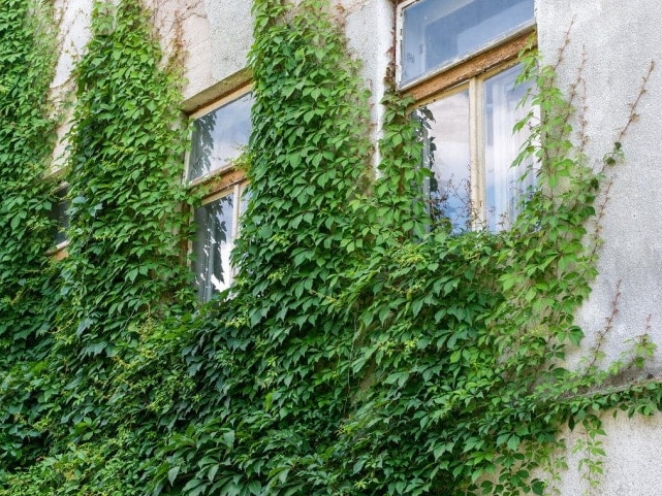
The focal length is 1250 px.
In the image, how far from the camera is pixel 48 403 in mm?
10499

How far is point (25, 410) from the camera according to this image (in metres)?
10.7

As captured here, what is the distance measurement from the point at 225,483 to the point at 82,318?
2.75m

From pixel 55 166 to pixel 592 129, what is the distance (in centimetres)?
603

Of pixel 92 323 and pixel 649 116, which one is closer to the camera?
pixel 649 116

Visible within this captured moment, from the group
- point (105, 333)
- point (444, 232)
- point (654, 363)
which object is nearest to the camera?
point (654, 363)

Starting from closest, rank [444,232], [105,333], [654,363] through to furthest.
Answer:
[654,363] < [444,232] < [105,333]

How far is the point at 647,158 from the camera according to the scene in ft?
24.2

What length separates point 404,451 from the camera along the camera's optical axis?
776cm

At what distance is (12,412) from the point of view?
10609 millimetres

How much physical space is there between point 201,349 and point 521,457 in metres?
3.00

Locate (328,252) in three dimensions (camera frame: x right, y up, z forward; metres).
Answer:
(-0.01, -0.03, 8.94)

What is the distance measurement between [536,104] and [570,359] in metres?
1.68

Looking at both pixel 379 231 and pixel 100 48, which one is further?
pixel 100 48

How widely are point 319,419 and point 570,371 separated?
191cm

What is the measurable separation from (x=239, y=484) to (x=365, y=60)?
332 cm

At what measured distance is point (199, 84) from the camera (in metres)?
10.9

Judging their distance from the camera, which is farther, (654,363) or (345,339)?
(345,339)

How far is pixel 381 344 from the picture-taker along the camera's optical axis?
8.17 m

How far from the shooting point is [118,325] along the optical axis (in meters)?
10.3

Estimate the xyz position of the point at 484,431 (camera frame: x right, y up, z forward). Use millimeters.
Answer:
(909, -1087, 7389)

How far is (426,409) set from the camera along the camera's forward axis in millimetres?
7769

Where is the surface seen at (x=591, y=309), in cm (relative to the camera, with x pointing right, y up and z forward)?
(154, -37, 739)
